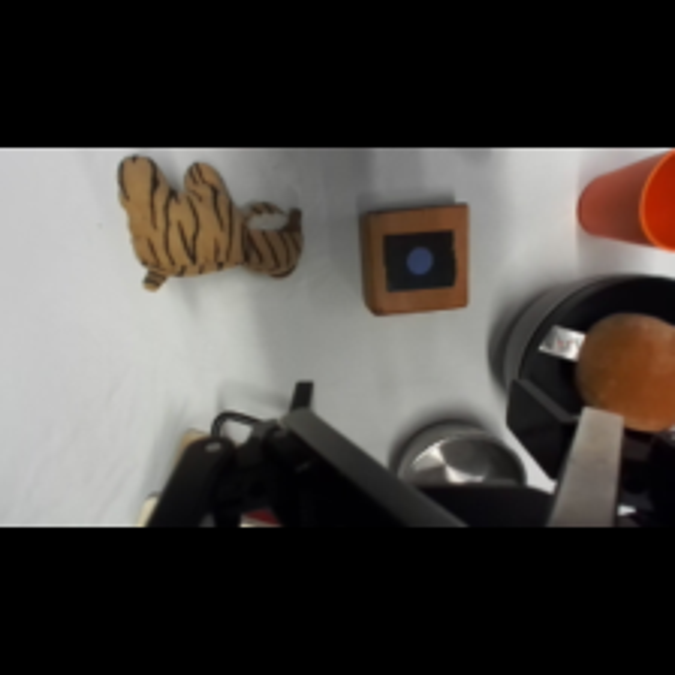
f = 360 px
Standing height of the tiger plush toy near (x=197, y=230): 0.072 m
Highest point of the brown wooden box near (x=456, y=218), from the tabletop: 0.039 m
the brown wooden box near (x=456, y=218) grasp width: 0.089 m
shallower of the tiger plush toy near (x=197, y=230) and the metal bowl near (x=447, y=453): the tiger plush toy
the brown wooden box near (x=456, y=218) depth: 0.306 m
